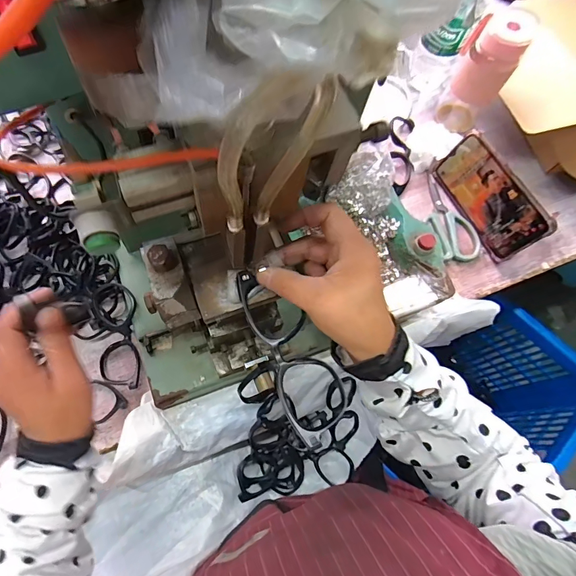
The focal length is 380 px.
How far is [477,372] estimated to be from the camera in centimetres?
121.3

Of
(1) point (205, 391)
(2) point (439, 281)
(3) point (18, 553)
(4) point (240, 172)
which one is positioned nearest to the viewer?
(4) point (240, 172)

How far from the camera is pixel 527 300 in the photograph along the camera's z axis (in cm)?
154.6

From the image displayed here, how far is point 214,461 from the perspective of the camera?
488 mm

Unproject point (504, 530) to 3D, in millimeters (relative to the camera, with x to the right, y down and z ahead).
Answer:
(137, 160, 267)

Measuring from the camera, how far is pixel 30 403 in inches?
9.09

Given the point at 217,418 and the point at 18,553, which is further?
the point at 217,418

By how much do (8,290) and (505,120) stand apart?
749mm

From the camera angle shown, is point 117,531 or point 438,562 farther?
point 117,531

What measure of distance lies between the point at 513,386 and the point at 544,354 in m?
0.24

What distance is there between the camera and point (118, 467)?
1.238 ft

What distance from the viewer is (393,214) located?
49.6cm

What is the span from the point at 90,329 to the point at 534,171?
26.97 inches

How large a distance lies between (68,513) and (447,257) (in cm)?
51.8

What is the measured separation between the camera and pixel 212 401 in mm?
440

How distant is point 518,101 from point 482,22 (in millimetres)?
114

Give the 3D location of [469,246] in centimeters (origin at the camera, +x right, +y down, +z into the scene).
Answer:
(24.4, -5.5, 57.7)

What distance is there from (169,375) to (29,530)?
18.9 cm

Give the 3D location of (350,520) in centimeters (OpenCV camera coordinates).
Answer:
(4.3, 17.3, 28.6)

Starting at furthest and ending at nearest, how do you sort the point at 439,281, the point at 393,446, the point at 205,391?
1. the point at 439,281
2. the point at 205,391
3. the point at 393,446

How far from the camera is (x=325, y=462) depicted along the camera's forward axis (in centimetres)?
55.4

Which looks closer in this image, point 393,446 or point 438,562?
point 438,562

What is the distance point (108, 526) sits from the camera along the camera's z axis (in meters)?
0.45
